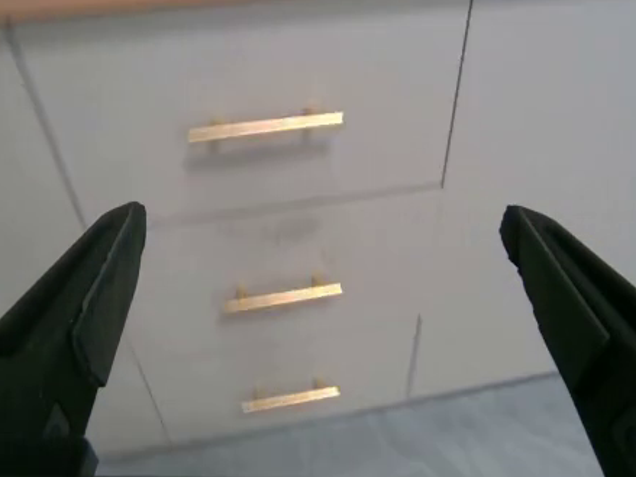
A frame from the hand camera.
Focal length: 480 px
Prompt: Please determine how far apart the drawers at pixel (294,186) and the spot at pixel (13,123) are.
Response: The distance of the drawers at pixel (294,186) from the spot at pixel (13,123) is about 11.3 inches.

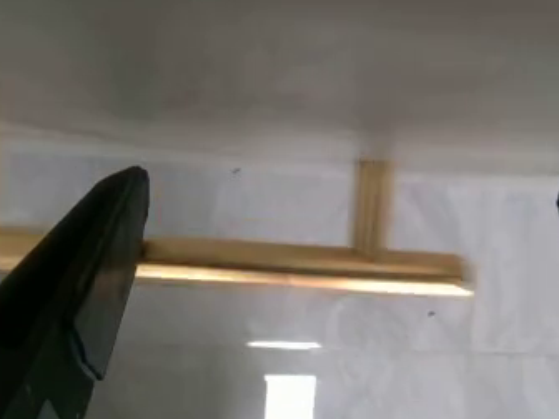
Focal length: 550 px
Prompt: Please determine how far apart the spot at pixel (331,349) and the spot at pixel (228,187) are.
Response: The distance of the spot at pixel (331,349) from the spot at pixel (228,187) is about 7.7 inches.

